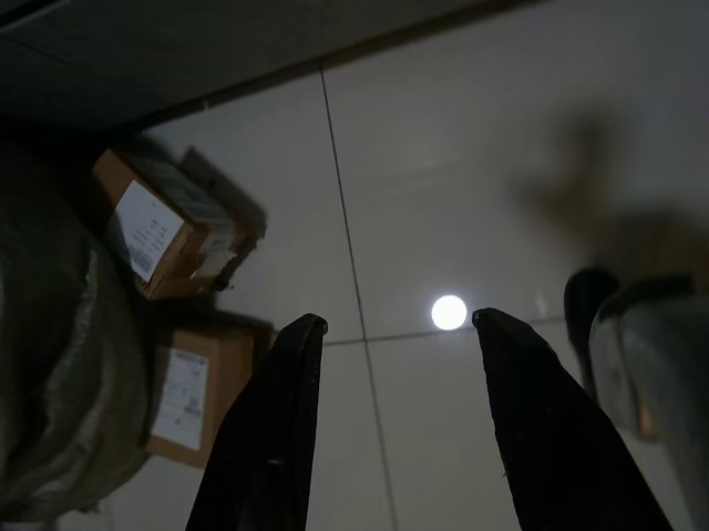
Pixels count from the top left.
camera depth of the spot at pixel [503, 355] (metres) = 0.09
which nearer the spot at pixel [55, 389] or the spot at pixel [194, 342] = spot at pixel [55, 389]
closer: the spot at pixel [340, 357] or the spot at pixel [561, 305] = spot at pixel [561, 305]
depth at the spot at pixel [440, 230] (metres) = 0.63
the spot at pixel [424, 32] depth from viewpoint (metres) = 0.60
